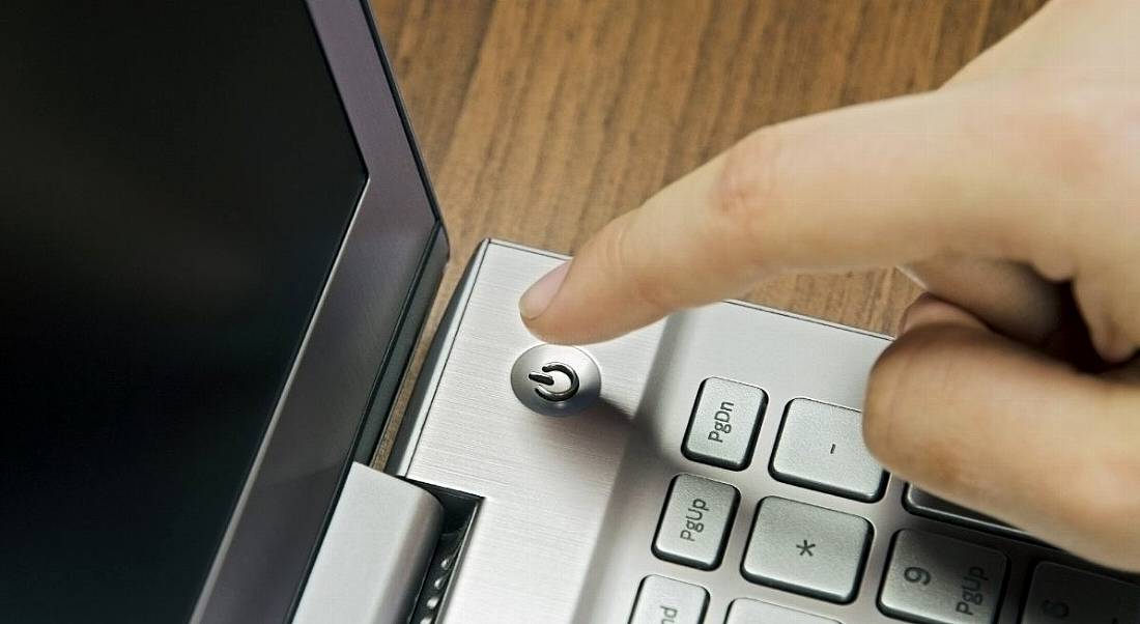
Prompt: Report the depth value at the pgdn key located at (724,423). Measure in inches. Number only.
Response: 8.8

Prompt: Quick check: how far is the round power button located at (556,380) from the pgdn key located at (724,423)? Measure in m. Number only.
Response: 0.022

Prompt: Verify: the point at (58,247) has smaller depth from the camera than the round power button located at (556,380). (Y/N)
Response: Y

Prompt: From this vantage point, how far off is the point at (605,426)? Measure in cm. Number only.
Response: 22.5

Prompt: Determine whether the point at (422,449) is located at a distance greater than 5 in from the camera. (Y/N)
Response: Y

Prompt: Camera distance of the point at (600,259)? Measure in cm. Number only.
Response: 20.3

